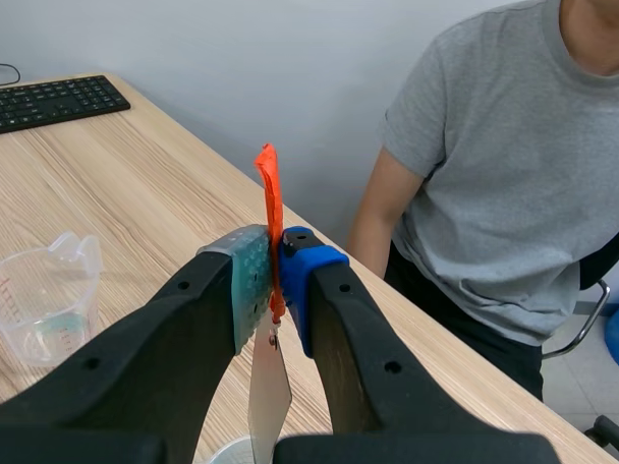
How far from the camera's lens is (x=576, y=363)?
4.753 ft

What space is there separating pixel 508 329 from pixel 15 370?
2.448ft

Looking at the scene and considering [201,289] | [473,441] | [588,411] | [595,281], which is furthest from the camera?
[588,411]

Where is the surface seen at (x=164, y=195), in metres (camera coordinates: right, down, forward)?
(-0.217, -0.054, 0.599)

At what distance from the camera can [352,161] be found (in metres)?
1.04

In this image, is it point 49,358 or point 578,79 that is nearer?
point 49,358

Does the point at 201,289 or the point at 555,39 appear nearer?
the point at 201,289

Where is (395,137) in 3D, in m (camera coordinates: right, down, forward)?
(0.147, -0.161, 0.679)

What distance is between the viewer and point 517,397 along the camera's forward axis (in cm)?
46.0

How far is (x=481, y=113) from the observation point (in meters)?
0.61

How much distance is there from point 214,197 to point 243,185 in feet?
0.19

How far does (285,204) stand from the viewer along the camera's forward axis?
1115 mm

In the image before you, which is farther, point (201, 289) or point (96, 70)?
point (96, 70)

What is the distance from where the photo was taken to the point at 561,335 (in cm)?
142.0

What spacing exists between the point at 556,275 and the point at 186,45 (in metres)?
0.83

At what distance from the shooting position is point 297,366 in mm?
437

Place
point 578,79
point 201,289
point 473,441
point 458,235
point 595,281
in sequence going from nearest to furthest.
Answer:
point 473,441
point 201,289
point 578,79
point 458,235
point 595,281

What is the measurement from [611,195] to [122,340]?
72.2 cm

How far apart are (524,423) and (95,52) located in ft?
3.19

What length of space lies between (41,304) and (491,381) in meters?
0.51

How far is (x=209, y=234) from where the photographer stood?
1.833ft

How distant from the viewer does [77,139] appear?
0.66 metres

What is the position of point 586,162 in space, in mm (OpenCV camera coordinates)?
(411, -103, 579)
